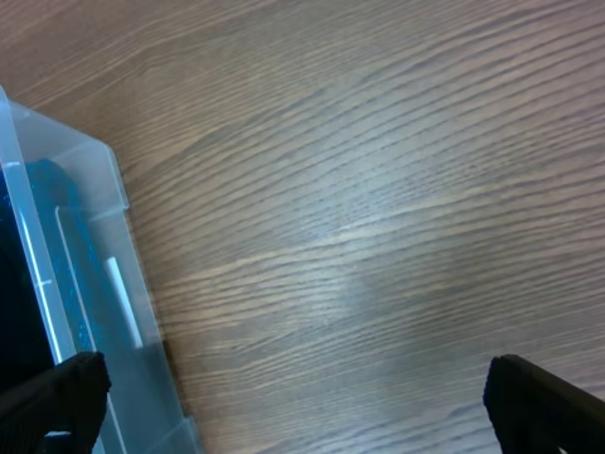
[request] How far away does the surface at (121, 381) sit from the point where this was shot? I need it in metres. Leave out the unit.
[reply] 0.319
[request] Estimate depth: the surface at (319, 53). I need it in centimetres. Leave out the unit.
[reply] 35.4
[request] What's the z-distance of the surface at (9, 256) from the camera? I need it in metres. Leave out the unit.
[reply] 0.342
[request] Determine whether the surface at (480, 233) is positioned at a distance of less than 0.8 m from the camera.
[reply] Yep
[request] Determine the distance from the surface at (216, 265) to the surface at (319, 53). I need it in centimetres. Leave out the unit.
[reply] 20.9
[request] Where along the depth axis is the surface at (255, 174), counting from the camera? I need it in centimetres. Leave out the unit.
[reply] 36.6
